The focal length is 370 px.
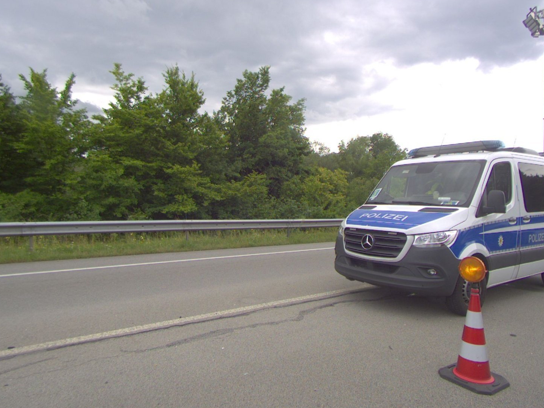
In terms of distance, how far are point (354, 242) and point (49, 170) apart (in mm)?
14630

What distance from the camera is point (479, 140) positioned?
6107 millimetres

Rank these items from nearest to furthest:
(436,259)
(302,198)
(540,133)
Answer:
(436,259) → (540,133) → (302,198)

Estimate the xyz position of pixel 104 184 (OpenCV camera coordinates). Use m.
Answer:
(-6.54, -0.75, 14.11)

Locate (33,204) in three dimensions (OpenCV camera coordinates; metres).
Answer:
(-9.12, 0.02, 13.73)

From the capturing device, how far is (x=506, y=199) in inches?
229

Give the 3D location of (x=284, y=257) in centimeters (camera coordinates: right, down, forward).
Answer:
(28, 126, 910)

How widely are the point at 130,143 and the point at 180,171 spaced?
3.53 m

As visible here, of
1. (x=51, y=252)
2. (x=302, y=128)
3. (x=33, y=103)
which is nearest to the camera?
(x=51, y=252)

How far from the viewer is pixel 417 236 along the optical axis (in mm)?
5061

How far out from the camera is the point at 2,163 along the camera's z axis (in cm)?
1517

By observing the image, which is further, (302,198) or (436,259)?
(302,198)

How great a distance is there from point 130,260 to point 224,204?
8812 millimetres

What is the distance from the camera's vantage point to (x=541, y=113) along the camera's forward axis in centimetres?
963

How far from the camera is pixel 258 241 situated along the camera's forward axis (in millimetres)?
11765

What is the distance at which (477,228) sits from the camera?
17.0 feet

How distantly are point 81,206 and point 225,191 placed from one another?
5.77 meters

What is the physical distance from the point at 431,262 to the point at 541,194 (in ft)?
10.8

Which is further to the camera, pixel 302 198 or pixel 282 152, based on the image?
pixel 282 152

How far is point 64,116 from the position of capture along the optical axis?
44.4ft

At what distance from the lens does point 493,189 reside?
624 centimetres

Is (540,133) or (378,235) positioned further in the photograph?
(540,133)

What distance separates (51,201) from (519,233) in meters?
16.7
